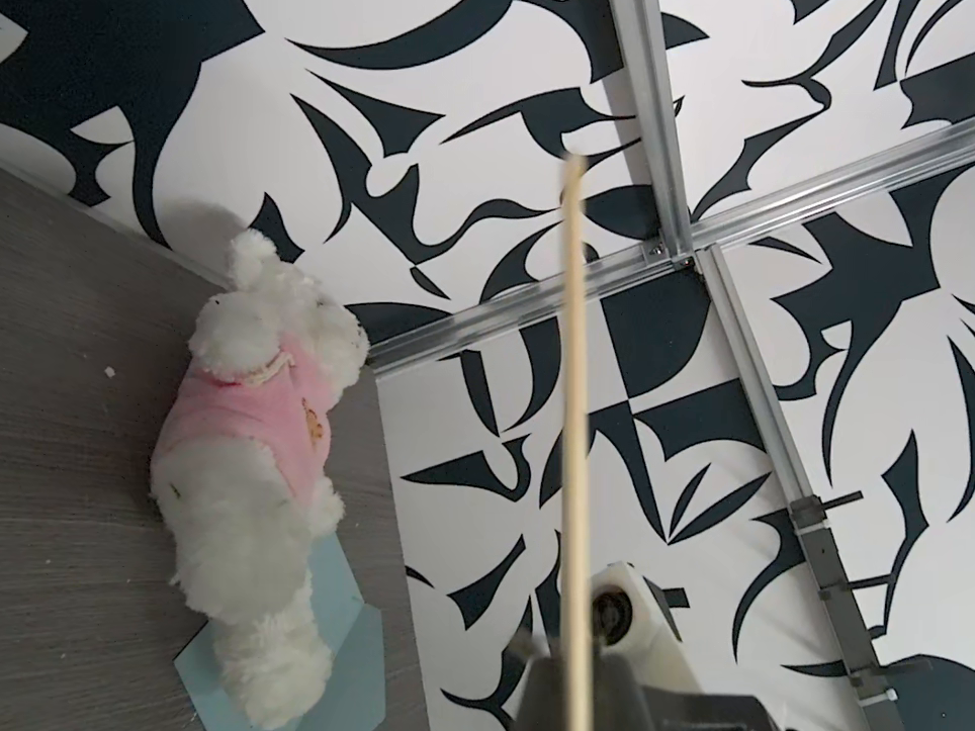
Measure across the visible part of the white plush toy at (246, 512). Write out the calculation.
Physical size: about 28.6 cm
Endpoints: (227, 690), (276, 254)
Apparent size = sqrt((276 - 227)^2 + (690 - 254)^2) = 439 px
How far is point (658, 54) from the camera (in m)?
0.497
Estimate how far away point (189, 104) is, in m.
0.455
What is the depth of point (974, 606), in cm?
69.3
